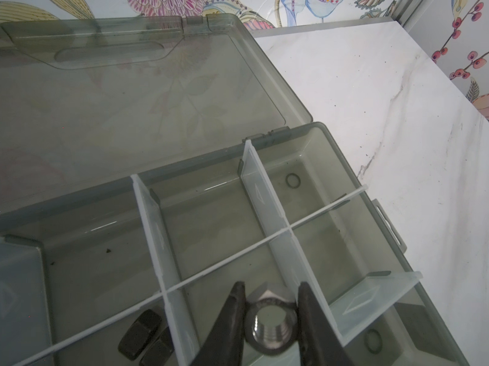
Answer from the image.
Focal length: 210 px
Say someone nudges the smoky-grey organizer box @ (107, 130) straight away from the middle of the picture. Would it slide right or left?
left
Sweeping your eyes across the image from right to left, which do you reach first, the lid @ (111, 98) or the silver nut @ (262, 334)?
the silver nut
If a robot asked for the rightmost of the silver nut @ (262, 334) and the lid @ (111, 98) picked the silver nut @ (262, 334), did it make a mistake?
no
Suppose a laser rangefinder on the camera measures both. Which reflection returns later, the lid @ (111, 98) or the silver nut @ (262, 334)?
the lid
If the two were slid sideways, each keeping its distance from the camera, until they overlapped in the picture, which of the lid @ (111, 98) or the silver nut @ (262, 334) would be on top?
the silver nut
